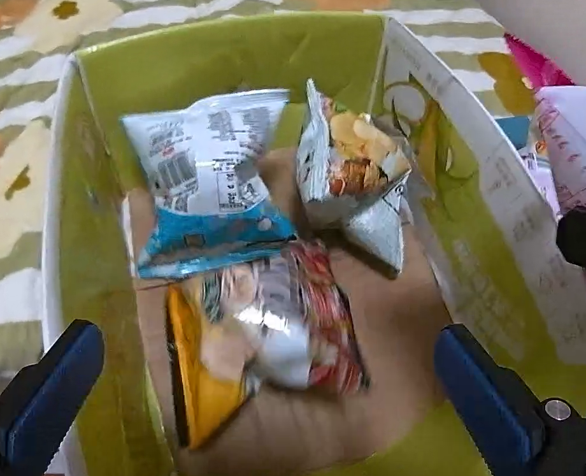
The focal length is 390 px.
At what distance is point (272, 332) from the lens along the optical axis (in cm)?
22.0

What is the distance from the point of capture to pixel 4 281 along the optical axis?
1.461ft

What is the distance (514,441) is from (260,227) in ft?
0.708

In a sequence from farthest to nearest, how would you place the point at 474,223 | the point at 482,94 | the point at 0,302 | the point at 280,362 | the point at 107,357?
the point at 482,94 > the point at 0,302 > the point at 474,223 > the point at 280,362 > the point at 107,357

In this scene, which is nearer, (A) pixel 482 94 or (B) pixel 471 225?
(B) pixel 471 225

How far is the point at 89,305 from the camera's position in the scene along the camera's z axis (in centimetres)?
17.8

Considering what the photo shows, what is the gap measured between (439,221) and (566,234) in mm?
189

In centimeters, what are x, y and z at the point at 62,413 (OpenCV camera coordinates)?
(-5.7, 4.6, 7.9)

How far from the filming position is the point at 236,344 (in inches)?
8.68

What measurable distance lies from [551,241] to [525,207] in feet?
0.096

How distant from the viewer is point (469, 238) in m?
0.269

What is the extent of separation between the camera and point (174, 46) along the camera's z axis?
25.1 cm

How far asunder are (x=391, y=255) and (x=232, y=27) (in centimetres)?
21.3

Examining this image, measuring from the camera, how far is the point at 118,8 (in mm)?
813

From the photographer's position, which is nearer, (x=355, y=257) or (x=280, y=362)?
(x=280, y=362)

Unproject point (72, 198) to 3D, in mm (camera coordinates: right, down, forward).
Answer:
(-119, -20, 187)

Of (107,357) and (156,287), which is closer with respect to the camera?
(107,357)

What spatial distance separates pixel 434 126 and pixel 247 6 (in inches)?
31.21

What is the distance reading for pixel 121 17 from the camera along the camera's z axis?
804mm

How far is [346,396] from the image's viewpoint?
0.260 metres

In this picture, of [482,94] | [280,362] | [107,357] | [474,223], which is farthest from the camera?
[482,94]

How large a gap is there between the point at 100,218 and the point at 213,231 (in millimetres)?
76

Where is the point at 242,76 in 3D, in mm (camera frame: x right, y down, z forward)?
(-39, -128, 288)
